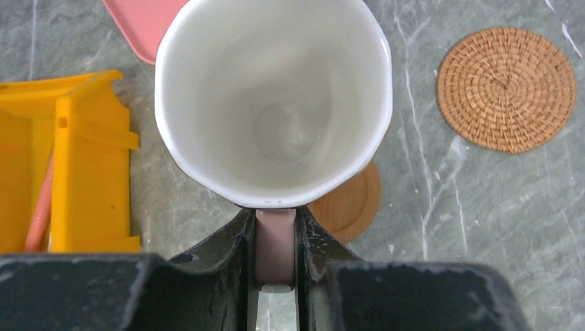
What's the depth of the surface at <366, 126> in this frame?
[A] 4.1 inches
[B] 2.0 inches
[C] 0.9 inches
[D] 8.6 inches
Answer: A
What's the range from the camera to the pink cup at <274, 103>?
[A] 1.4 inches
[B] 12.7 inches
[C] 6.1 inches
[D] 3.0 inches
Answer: C
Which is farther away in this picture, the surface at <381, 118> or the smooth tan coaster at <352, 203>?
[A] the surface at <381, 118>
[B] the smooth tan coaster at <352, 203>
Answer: B
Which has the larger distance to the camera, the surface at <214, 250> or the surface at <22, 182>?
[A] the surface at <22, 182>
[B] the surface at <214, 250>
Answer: A
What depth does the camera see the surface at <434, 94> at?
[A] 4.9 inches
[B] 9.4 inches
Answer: B
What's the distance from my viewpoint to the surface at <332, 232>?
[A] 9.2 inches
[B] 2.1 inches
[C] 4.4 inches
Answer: A
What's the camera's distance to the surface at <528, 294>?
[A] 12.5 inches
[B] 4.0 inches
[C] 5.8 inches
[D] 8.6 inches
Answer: D
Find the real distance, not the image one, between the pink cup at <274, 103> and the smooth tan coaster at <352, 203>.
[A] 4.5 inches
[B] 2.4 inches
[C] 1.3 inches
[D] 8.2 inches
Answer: A
